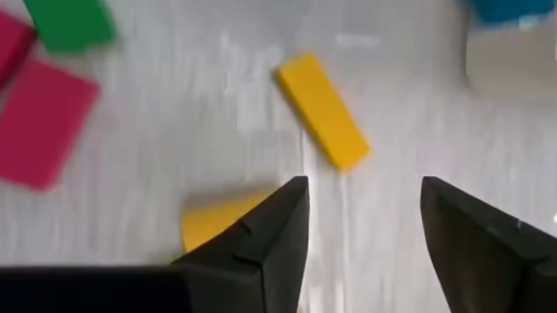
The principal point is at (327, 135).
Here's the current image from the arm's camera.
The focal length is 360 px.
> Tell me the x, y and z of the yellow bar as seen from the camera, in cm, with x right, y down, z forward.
(-0.2, -1.3, 21.6)
